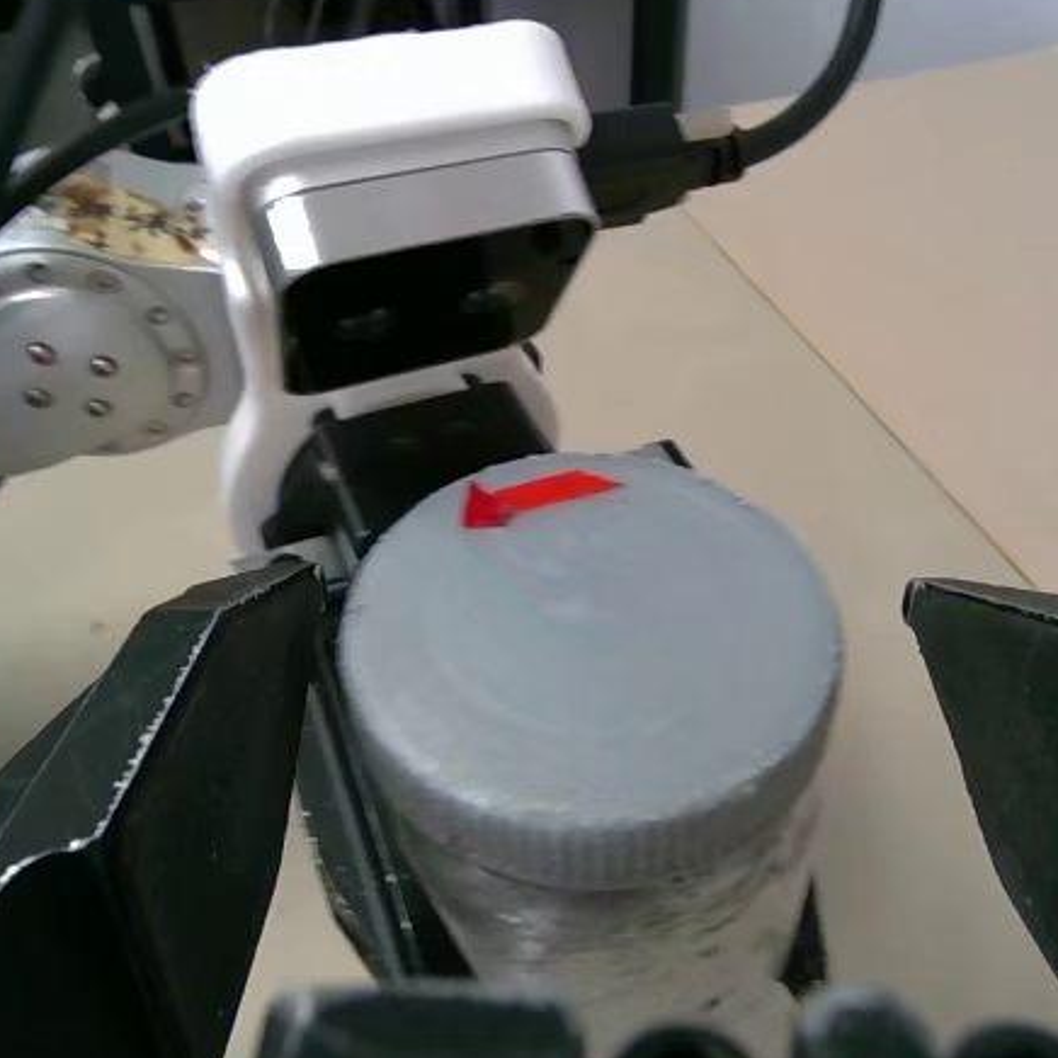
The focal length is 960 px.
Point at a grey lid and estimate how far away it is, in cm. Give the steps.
Pixel: (590, 683)
Endpoints: (343, 672), (838, 672)
Size in pixels = 838 - 343 = 495 px
Actual size ~ 4.4 cm
Distance = focal length * actual size / size in pixels = 960 * 4.4 / 495 = 8.5 cm
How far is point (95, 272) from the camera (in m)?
0.192
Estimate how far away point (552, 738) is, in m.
0.078
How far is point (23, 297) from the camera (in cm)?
19.1
